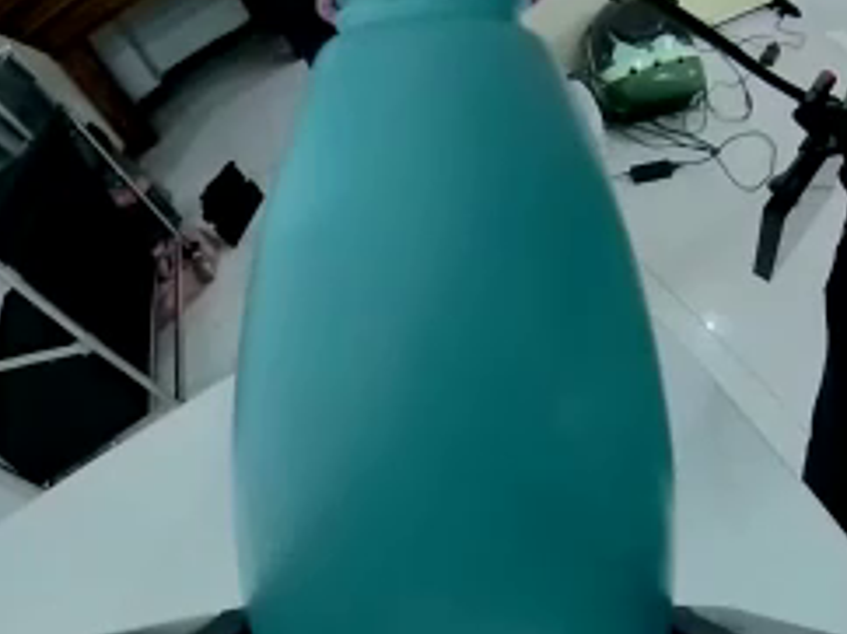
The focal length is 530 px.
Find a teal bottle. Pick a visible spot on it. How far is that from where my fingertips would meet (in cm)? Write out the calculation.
Where the fingertips would meet: pixel (494, 599), depth ≈ 11.0 cm
Teal bottle: pixel (449, 401), depth ≈ 5.4 cm
Forward = object depth − fingertip depth = 5.4 − 11.0 = -5.6 cm
Right of the fingertips ≈ -0.9 cm
Down from the fingertips ≈ -4.9 cm
Distance = √(forward² + right² + down²) = √((-5.6)² + (-0.9)² + (-4.9)²) = 7.5 cm
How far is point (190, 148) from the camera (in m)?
2.620
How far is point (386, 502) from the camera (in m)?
0.055
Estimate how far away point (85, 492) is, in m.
0.346
